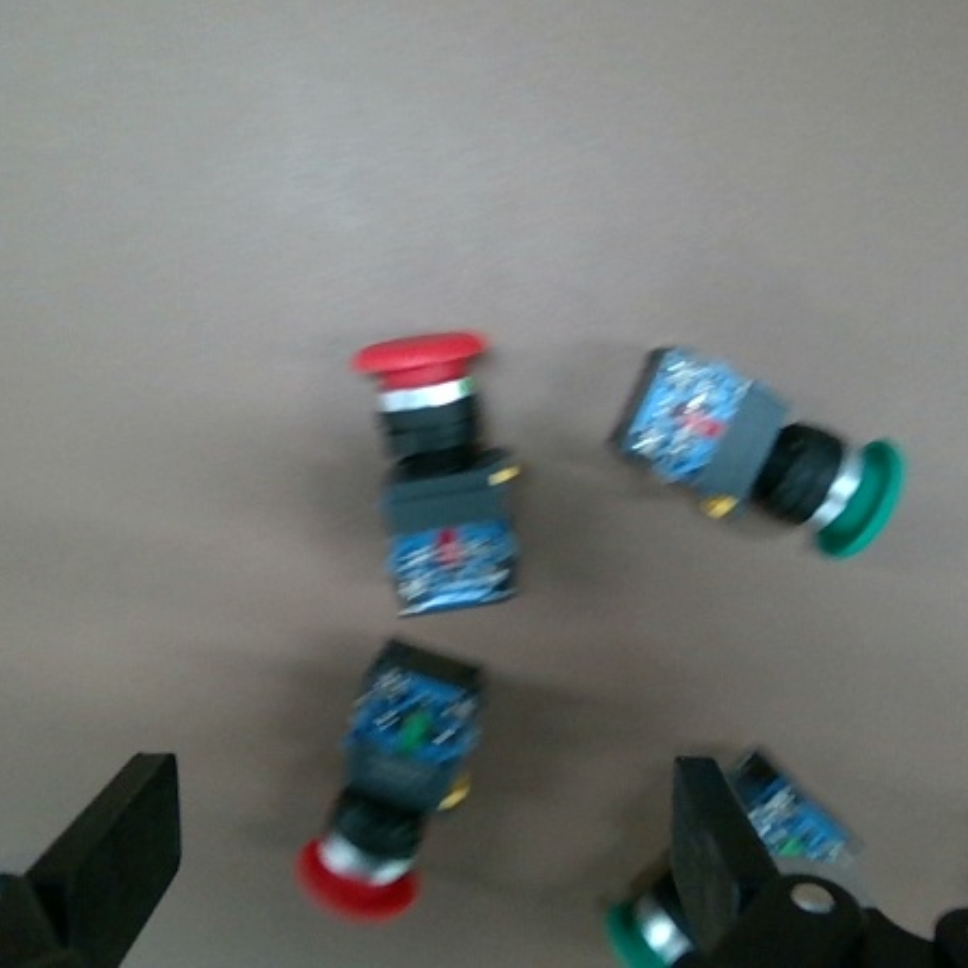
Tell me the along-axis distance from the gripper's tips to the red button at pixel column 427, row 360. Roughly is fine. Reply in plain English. 78 mm or so.
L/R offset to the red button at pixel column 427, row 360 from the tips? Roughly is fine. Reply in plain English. Roughly 5 mm left.
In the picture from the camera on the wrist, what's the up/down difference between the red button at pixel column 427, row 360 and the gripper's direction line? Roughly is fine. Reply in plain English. Just 83 mm up.
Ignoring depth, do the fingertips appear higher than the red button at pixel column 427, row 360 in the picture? No.
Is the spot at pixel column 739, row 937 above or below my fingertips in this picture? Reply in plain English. The spot at pixel column 739, row 937 appears below the fingertips in the picture.
